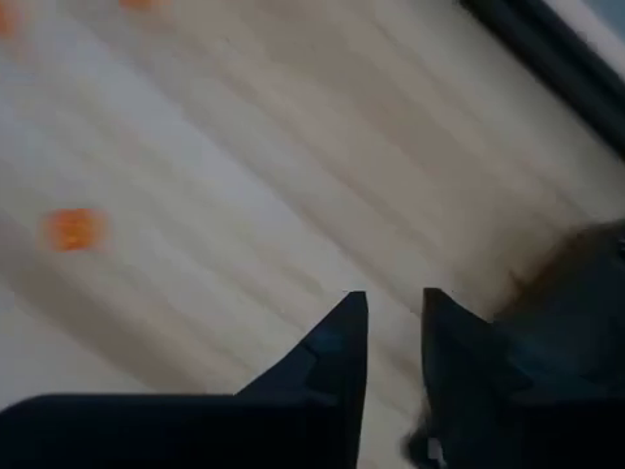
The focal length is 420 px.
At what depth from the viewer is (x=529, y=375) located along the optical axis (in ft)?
0.204

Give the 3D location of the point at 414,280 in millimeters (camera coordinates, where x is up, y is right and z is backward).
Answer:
(-25, 56, -229)

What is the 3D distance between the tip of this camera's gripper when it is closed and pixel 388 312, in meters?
0.129

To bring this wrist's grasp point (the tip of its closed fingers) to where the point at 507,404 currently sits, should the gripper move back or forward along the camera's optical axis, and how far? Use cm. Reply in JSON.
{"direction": "back", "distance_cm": 5.0}

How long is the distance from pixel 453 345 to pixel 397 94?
16.7 centimetres

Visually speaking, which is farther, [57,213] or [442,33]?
[57,213]

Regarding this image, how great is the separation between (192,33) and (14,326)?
193 millimetres

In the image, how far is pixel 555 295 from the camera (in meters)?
0.220

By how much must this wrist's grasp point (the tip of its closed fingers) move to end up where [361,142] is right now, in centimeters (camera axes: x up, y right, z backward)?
(6.7, 0.5, -11.3)

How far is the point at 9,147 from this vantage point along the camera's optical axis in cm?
24.2

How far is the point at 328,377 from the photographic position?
0.065 metres

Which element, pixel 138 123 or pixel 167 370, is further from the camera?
pixel 167 370

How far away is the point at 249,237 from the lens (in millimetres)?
235

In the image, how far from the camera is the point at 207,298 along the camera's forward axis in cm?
24.3

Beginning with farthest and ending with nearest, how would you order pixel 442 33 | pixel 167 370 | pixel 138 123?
pixel 167 370 → pixel 138 123 → pixel 442 33

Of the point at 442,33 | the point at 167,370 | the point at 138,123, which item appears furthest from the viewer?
the point at 167,370

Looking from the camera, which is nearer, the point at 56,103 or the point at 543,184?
the point at 543,184

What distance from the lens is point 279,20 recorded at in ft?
0.709

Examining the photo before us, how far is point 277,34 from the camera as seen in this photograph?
0.713ft

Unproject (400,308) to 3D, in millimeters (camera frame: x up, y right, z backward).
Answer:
(-41, 49, -232)

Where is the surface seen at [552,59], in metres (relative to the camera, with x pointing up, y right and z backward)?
(0.084, 0.116, -0.194)

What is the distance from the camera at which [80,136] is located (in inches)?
9.31

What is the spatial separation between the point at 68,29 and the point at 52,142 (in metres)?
0.059

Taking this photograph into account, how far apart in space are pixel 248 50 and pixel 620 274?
22.9 cm

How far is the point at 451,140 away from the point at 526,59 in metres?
0.054

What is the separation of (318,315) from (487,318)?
94mm

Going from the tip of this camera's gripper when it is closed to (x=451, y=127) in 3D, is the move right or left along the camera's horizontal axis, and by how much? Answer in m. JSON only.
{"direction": "right", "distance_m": 0.052}
